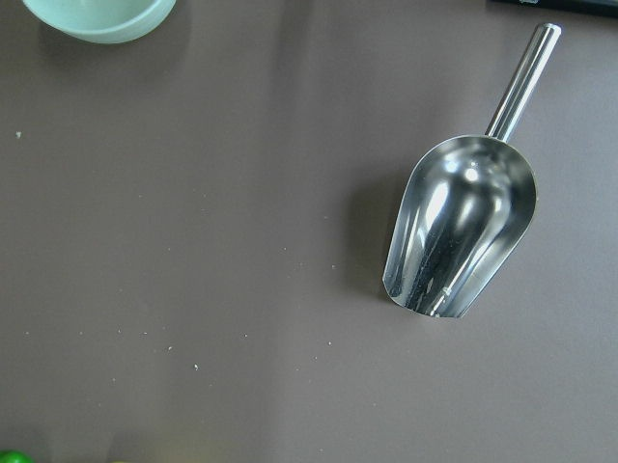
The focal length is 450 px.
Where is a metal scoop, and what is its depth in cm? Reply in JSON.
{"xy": [468, 202], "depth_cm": 35.7}
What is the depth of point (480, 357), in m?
0.367
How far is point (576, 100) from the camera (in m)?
0.380
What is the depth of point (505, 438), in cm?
36.2
